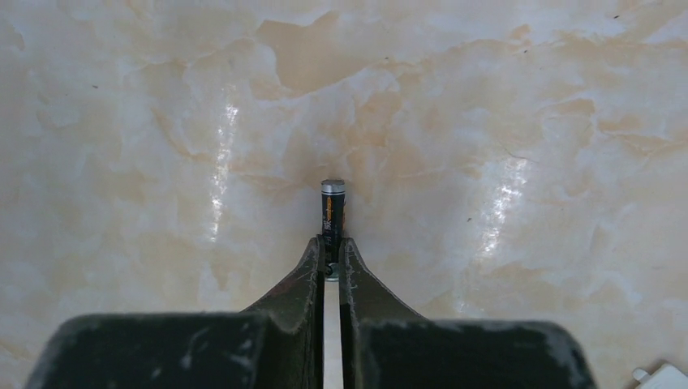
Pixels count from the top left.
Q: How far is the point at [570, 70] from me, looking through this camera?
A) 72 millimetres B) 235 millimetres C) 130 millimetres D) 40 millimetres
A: C
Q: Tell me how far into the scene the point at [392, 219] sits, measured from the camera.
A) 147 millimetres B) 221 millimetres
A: A
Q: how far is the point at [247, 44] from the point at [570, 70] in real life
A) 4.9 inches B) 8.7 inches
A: A
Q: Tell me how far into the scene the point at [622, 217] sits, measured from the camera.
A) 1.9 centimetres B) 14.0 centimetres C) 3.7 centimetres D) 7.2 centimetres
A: B
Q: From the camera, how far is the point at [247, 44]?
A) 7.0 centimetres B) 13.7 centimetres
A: B
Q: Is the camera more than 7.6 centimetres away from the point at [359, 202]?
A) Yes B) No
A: A
